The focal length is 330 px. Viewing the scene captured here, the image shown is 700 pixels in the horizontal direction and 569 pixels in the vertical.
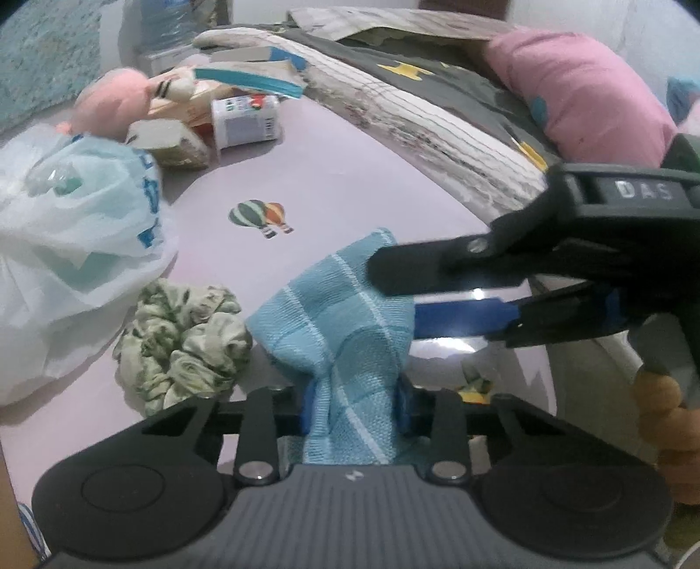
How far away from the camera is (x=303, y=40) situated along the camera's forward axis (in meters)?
0.379

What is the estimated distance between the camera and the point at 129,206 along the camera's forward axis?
0.161 meters

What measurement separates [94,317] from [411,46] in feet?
2.189

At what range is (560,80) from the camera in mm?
304

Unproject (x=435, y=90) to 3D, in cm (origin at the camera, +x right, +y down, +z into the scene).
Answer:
(11.4, -29.1, 38.6)

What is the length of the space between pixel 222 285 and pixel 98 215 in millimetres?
97

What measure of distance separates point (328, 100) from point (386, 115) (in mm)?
84

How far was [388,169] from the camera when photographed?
11.13 inches

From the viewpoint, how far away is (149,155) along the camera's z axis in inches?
7.84

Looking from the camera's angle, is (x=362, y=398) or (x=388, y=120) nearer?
(x=362, y=398)

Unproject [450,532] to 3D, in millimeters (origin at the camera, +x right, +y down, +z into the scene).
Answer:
(16, 40, 42)

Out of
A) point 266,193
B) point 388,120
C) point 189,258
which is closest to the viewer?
point 189,258

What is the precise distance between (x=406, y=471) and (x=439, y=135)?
1.022 ft

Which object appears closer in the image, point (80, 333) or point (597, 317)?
point (597, 317)

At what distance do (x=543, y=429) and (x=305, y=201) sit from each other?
23.5cm

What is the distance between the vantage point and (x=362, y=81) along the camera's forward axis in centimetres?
33.0

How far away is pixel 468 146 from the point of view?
0.927 ft

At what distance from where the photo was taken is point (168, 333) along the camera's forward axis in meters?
0.155

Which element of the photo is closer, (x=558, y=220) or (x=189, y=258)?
(x=558, y=220)

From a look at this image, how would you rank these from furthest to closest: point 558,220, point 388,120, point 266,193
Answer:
point 388,120
point 266,193
point 558,220

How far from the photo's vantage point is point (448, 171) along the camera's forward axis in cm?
28.6

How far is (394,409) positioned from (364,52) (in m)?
0.559

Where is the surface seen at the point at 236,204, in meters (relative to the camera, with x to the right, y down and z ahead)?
(-0.098, -0.076, 0.251)
